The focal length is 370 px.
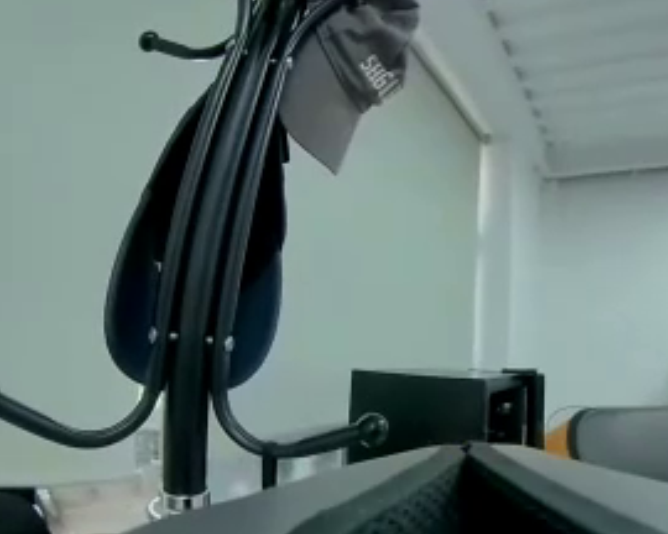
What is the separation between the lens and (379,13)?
13.86 inches

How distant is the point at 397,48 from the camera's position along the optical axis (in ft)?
1.151

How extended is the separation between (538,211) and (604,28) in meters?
1.522

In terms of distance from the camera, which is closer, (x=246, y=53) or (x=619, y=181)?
(x=246, y=53)

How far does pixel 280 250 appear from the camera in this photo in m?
0.361

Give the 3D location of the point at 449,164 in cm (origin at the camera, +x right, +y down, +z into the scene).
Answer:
(61.0, -57.7, 195.7)

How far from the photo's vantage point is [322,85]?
351 mm

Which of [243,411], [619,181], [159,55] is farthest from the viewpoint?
[619,181]

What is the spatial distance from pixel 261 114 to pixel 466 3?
1890mm

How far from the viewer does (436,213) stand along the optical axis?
182.0 centimetres

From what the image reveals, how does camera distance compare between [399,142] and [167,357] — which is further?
[399,142]

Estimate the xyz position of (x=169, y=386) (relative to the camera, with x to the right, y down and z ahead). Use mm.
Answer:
(-117, 81, 261)

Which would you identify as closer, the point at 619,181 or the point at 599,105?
the point at 599,105

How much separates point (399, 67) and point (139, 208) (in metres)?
0.276

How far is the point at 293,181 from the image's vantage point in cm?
115.2

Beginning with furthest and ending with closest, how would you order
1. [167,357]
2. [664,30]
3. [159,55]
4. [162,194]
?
[664,30]
[159,55]
[162,194]
[167,357]

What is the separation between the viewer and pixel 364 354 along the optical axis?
4.464 feet

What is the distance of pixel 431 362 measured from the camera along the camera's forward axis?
1.696 meters

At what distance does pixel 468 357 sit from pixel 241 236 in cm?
196.5

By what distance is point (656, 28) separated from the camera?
1310mm

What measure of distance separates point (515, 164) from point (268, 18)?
238.9cm

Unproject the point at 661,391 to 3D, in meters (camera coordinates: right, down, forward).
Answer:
(2.268, 0.939, 1.897)

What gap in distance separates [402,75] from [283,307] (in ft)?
2.734
